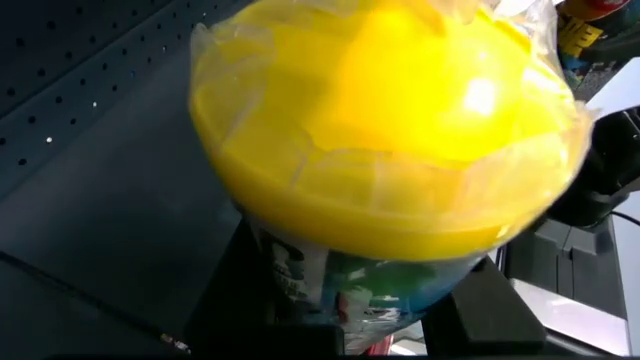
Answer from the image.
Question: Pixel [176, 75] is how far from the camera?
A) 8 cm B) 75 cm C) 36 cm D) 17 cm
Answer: C

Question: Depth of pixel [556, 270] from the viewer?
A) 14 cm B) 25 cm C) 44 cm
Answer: C

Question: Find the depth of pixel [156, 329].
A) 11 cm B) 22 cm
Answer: B

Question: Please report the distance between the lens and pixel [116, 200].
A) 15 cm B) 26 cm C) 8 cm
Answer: B

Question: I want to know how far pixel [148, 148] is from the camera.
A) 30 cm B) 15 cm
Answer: A

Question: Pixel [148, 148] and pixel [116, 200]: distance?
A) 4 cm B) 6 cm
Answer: B

